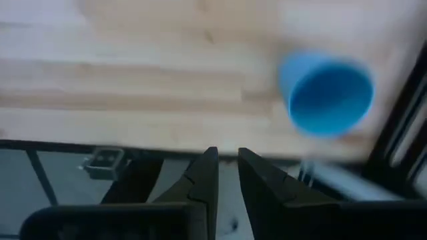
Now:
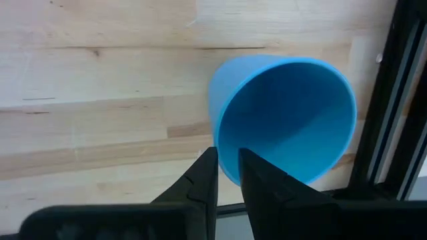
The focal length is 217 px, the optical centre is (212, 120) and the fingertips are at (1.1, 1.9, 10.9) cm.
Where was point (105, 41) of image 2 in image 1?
[219, 30]
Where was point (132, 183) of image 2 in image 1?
[210, 126]
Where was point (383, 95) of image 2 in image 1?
[411, 91]
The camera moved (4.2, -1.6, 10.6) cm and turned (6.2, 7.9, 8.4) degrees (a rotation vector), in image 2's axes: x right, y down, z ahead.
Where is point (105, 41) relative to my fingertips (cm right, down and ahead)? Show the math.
In image 1: (219, 30)
Lens distortion: small
Without the rotation = (219, 30) rotated by (-6.2, -7.9, -8.4) degrees = (178, 58)
Shift in x = 178 - 105 = 73 px
Pixels from centre = 178 - 212 = -34 px
Depth = (focal length * move right - pixels from centre * move ahead) / shift = (217 * 4.2 - (-34) * 10.6) / 73 = (911.4 - (-360.4)) / 73 = 1271.8 / 73 = 17.4 cm
Right of the camera = (x - centre x) * depth / focal length = (105 - 212) * 17.4 / 217 = -8.6 cm
Down from the camera = (y - centre y) * depth / focal length = (41 - 120) * 17.4 / 217 = -6.3 cm
Offset = (right, down, depth) - fingertips = (-8.6, -6.3, 17.4) - (1.1, 1.9, 10.9) = (-9.7, -8.2, 6.5) cm
Would closing now pinch that exact spot? no
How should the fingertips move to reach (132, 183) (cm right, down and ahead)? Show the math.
In image 1: (210, 126)
Lens distortion: small
Without the rotation = (210, 126) rotated by (-6.2, -7.9, -8.4) degrees = (182, 152)
Shift in x = 182 - 132 = 50 px
Pixels from centre = 182 - 212 = -30 px
Depth = (focal length * move right - pixels from centre * move ahead) / shift = (217 * 4.2 - (-30) * 10.6) / 50 = (911.4 - (-318)) / 50 = 1229.4 / 50 = 24.6 cm
Right of the camera = (x - centre x) * depth / focal length = (132 - 212) * 24.6 / 217 = -9.1 cm
Down from the camera = (y - centre y) * depth / focal length = (183 - 120) * 24.6 / 217 = 7.1 cm
Offset = (right, down, depth) - fingertips = (-9.1, 7.1, 24.6) - (1.1, 1.9, 10.9) = (-10.2, 5.2, 13.7) cm
Would closing now pinch that exact spot? no
